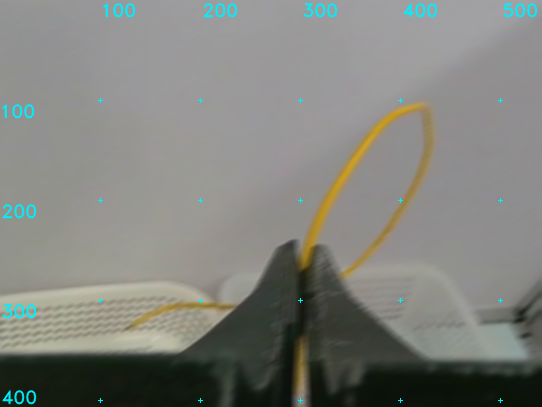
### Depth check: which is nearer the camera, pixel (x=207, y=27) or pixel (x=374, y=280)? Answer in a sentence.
Pixel (x=207, y=27) sits closer.

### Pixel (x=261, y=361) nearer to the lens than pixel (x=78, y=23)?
Yes.

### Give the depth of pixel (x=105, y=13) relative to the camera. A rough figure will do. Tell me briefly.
Approximately 444 millimeters.

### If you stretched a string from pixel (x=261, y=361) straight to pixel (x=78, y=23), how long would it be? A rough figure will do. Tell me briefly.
approx 430 millimeters

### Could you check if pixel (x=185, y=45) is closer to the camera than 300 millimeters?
No.

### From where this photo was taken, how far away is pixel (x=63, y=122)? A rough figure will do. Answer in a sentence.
I'd say 507 millimeters.

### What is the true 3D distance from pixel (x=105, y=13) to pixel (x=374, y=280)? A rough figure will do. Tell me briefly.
About 505 millimeters apart.

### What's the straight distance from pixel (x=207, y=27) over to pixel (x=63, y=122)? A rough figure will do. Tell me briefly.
approx 154 millimeters

